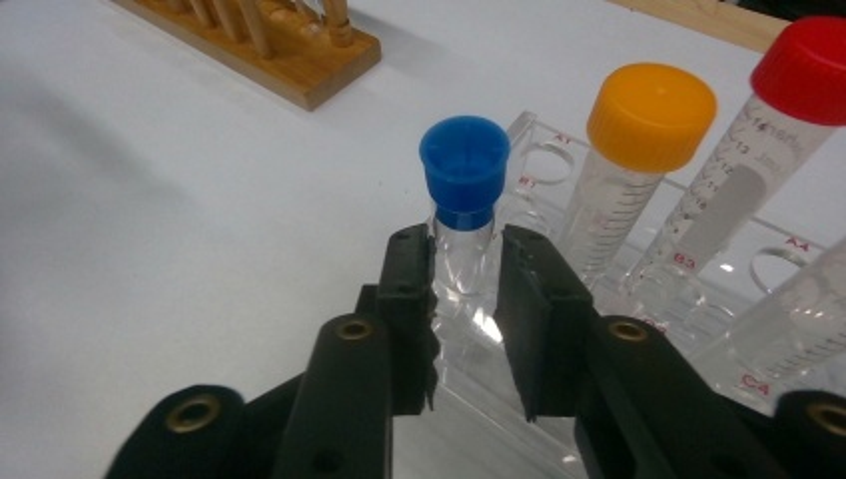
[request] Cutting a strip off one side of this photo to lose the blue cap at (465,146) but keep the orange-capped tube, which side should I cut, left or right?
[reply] Left
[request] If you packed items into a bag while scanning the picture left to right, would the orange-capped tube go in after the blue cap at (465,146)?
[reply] Yes
